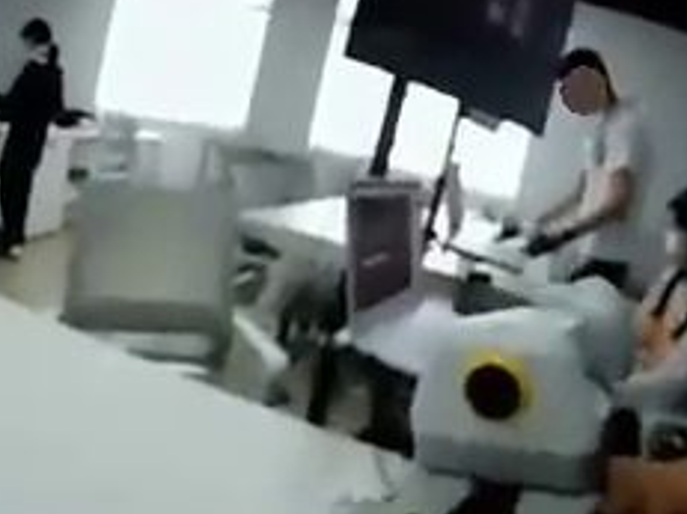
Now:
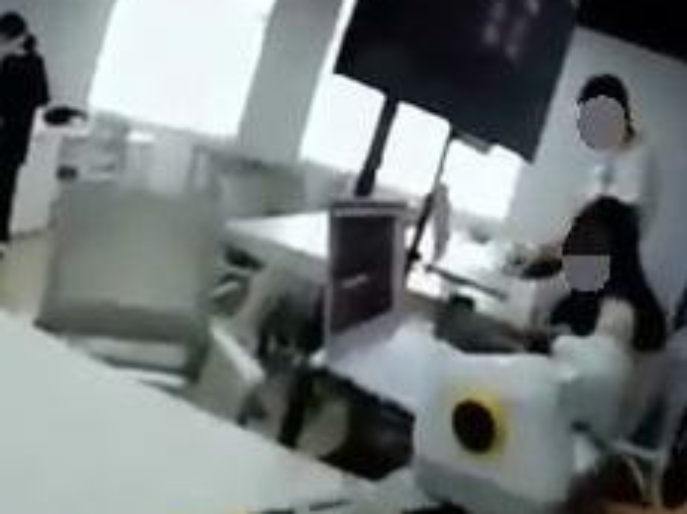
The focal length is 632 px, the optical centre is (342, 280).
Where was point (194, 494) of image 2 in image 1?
[225, 477]
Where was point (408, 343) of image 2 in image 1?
[431, 318]
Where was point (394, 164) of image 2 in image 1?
[405, 146]
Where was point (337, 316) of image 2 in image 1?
[360, 294]
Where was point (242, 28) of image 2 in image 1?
[243, 20]
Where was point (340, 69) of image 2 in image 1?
[349, 55]
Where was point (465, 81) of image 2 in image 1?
[472, 61]
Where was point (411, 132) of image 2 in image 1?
[421, 113]
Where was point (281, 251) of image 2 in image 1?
[297, 238]
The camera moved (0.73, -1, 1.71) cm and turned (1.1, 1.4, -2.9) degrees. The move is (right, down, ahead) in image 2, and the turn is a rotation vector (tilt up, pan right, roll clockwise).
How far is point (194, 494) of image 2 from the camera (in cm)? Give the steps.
Same point in image 1: (225, 477)
Lens distortion: too large to triangulate
Depth: about 69.8 cm
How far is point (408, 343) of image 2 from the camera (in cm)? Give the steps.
Same point in image 1: (431, 318)
Lens distortion: small
With the camera's turn undone = (431, 318) rotated by (-1.1, -1.4, 2.9) degrees = (413, 334)
Parallax in y = 334 - 343 = -9 px, too small to triangulate
Depth: about 112.4 cm
